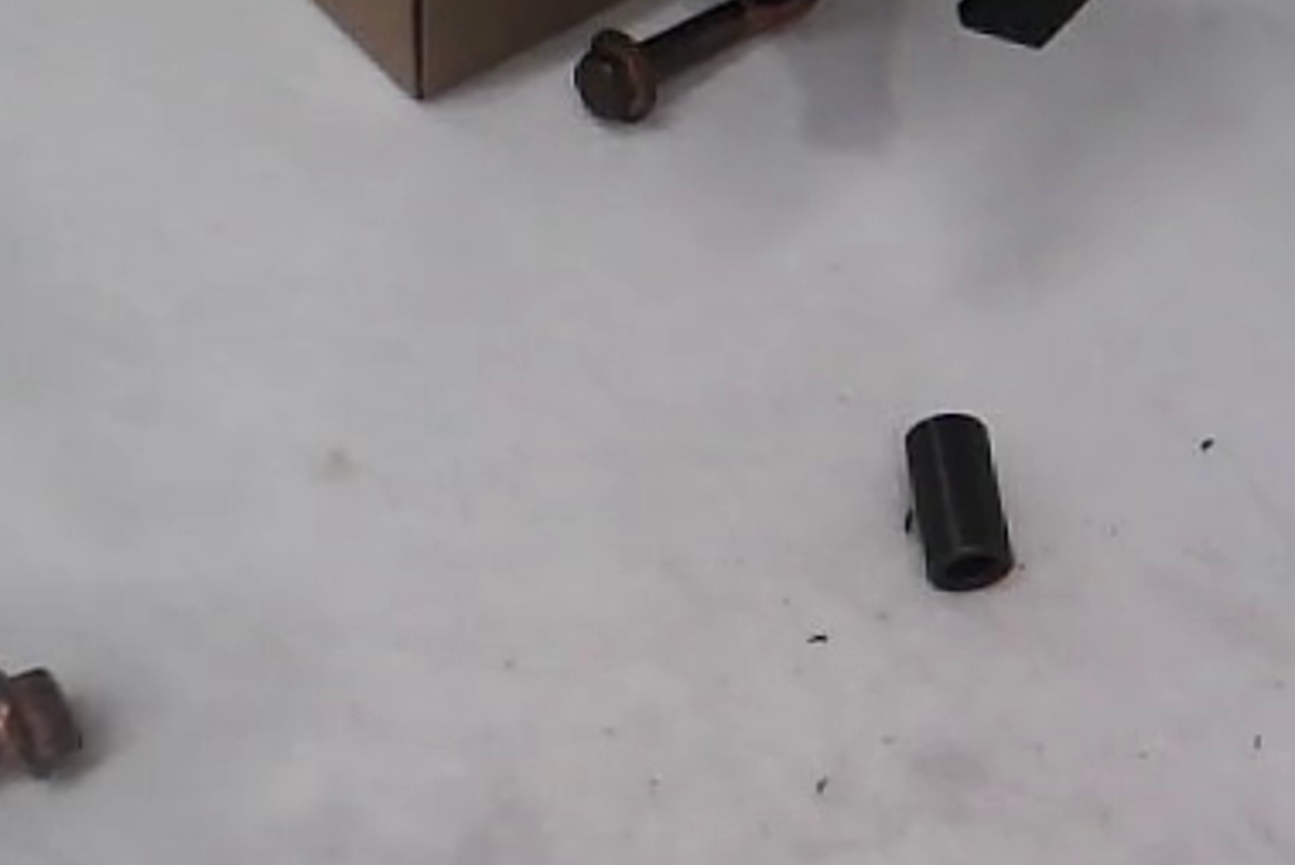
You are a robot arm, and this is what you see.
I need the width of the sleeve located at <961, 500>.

0.8 in wide.

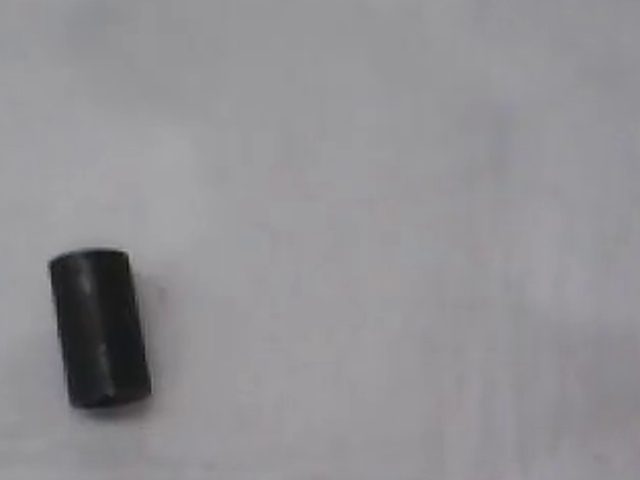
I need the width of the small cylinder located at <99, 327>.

0.7 in wide.

